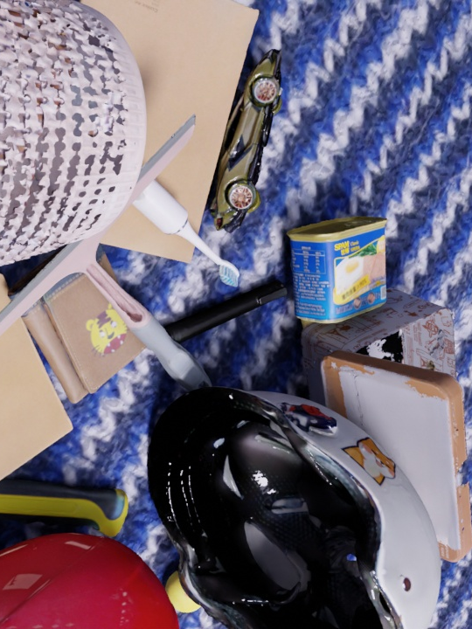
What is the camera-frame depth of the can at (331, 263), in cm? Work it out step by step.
Opposite edges: (337, 218), (336, 322)
Actual size parallel to the image plane ~ 9.8 cm
Size in the image = sqrt((337 - 336)**2 + (322 - 218)**2) = 104 px
Focal length ~ 800 px
Depth = focal length * actual size / size in the image = 800 * 9.8 / 104 = 75.4 cm
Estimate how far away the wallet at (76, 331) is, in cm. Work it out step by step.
Opposite edges: (44, 295), (110, 378)
Actual size parallel to the image plane ~ 8.6 cm
Size in the image = sqrt((110 - 44)**2 + (378 - 295)**2) = 106 px
Depth = focal length * actual size / size in the image = 800 * 8.6 / 106 = 64.9 cm
